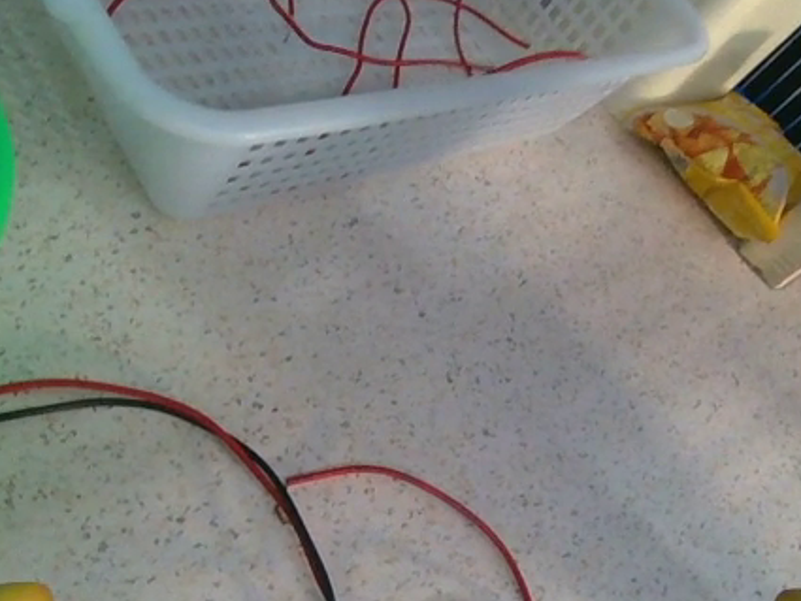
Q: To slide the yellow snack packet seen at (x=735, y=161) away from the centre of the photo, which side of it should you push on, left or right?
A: Left
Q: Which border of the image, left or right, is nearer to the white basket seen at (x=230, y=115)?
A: Left
